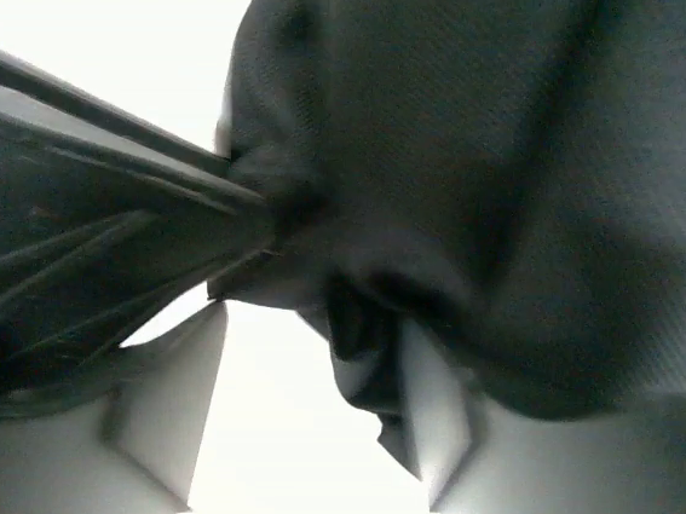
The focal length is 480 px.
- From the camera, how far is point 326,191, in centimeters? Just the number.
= 11.0
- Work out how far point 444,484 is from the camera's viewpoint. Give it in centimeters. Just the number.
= 8.8
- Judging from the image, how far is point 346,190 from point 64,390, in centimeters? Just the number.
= 6.7
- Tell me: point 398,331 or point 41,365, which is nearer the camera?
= point 41,365
